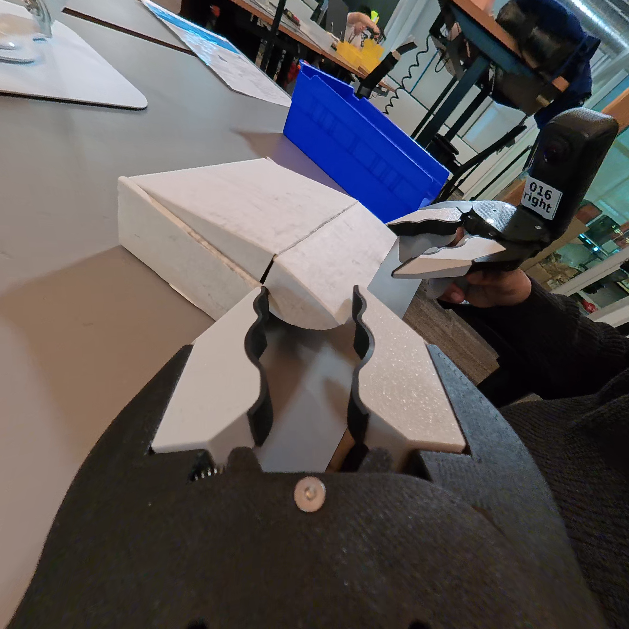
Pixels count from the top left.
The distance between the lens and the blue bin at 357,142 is 42.1 cm.
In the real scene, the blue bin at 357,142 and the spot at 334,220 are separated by 30.7 cm, point to point.
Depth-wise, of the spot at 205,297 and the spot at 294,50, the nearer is the spot at 205,297.
